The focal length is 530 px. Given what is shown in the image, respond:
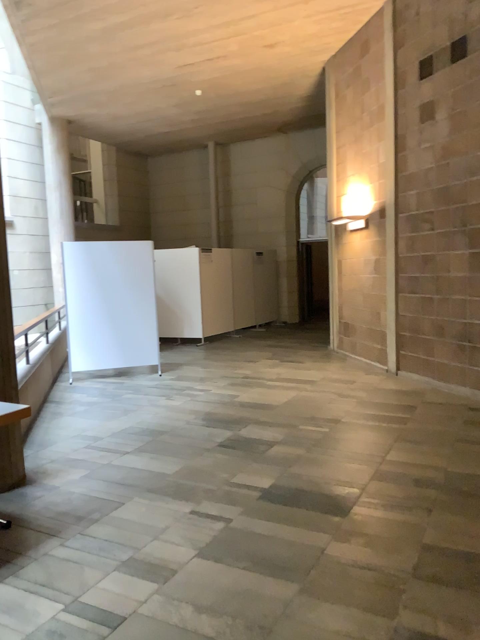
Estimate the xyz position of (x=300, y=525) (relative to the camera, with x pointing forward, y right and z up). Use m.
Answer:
(3.09, 0.34, -1.20)

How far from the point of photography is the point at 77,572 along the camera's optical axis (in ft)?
8.76

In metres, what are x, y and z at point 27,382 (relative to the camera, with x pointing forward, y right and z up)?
(4.28, -1.72, -0.52)

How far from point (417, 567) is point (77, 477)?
7.88ft

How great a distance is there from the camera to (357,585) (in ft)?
8.23

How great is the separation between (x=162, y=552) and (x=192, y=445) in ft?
5.46

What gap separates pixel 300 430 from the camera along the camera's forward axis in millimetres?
4781

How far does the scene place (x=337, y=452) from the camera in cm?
422

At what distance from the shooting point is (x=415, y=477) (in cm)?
370

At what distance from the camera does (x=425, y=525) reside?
10.00ft

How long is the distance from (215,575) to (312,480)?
1271 millimetres

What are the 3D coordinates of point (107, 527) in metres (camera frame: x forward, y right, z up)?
(3.13, -0.79, -1.23)

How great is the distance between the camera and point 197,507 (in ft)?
11.0

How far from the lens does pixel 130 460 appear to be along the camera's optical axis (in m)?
4.18

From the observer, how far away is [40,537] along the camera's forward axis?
3.03m
